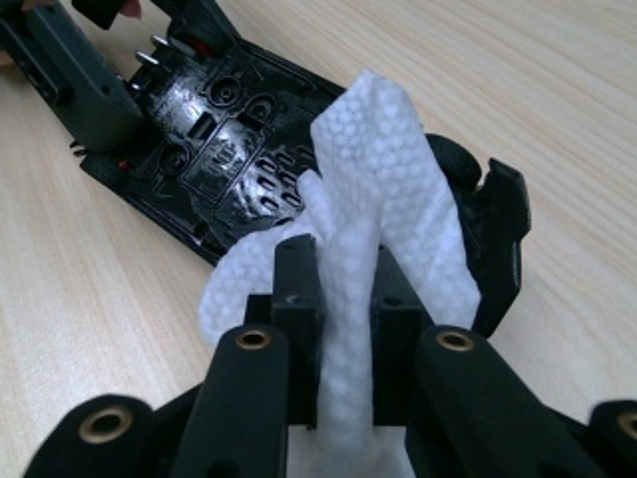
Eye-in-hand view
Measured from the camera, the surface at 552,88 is 20.1 cm away.
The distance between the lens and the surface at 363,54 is 21.7 cm.
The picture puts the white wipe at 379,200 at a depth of 9.6 cm.
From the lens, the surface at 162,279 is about 14.3 cm away.
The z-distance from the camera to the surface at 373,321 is 7.9 cm.
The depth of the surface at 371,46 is 22.1 cm.
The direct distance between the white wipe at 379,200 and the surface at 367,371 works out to 3.7 cm.
